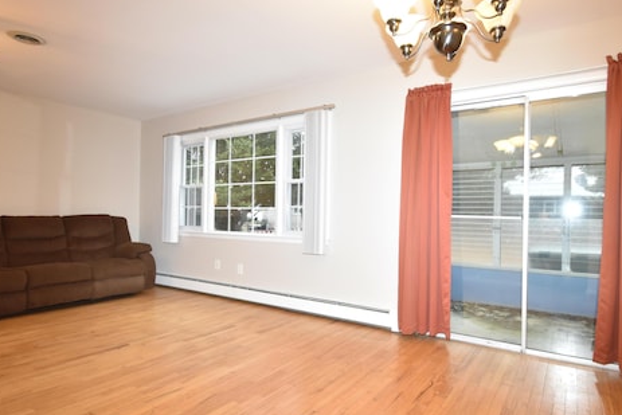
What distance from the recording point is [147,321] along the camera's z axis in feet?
12.6

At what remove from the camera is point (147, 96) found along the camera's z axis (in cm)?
478

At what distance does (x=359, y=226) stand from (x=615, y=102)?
2.30 m

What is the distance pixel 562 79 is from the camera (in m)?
2.72

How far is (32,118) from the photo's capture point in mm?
4952

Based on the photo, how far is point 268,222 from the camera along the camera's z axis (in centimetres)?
462

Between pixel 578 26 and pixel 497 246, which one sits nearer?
pixel 578 26

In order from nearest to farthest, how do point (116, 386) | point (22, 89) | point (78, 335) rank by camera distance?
point (116, 386)
point (78, 335)
point (22, 89)

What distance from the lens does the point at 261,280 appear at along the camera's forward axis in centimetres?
455

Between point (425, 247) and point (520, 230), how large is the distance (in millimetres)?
806

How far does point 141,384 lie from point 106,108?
4.30 metres

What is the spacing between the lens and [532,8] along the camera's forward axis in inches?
95.9

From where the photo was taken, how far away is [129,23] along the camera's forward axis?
2896 millimetres

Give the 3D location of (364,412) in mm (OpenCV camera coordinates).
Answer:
(311, 1154, 2059)

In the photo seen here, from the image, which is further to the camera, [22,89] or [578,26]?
[22,89]

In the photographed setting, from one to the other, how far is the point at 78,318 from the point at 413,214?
3561 mm

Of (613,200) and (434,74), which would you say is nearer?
(613,200)

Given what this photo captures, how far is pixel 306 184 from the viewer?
13.0 ft

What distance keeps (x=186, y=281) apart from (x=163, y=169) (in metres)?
1.69

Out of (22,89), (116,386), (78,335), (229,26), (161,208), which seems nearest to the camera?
(116,386)

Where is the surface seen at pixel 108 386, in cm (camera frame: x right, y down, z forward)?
(-127, 113, 242)

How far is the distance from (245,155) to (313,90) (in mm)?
1359

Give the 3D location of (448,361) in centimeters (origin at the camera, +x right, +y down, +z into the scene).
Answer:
(106, 118, 275)
